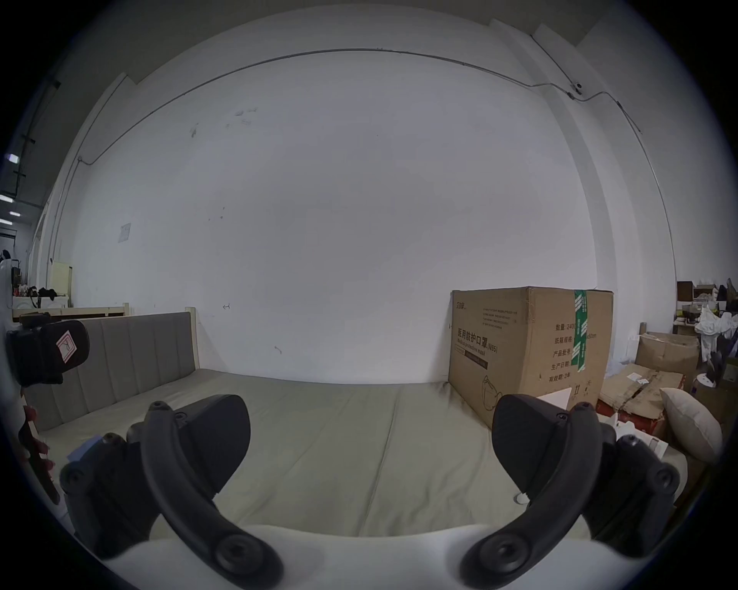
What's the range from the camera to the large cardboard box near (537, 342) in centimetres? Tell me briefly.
Its depth is about 50.0 cm.
